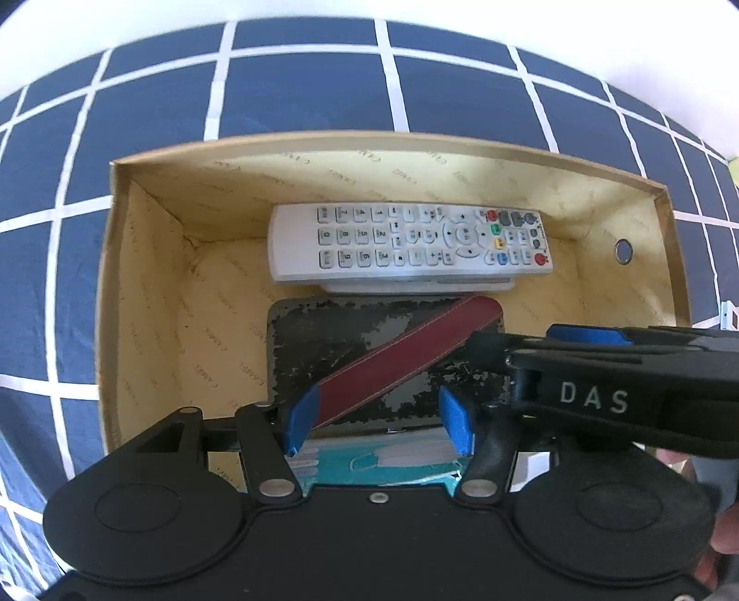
Prompt: From the viewpoint of the camera, is the white remote @ (350, 247) to the right or left of the cardboard box @ (185, 293)?
Response: right

Prompt: Is the white remote @ (350, 247) too wide for a parallel gripper with a 31 millimeters stroke? True or false?
Response: true

